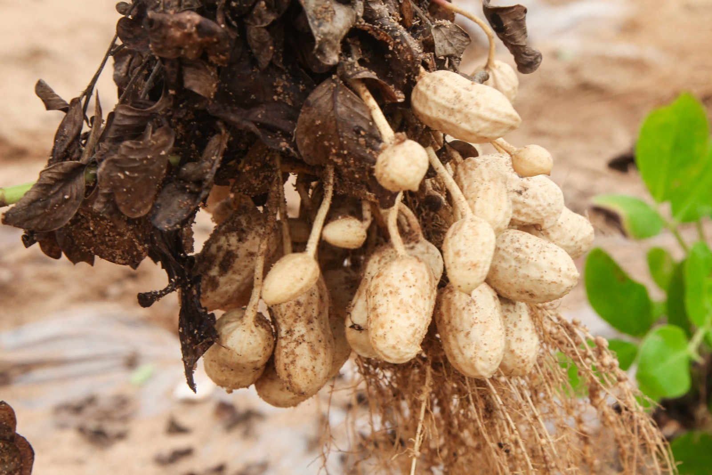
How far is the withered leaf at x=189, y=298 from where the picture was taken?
279 mm
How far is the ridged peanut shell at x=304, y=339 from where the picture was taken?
270 mm
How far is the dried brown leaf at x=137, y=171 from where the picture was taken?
243 mm
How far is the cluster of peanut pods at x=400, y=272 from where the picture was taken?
247 mm
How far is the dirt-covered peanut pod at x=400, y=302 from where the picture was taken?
243 mm
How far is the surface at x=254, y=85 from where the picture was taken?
251 mm
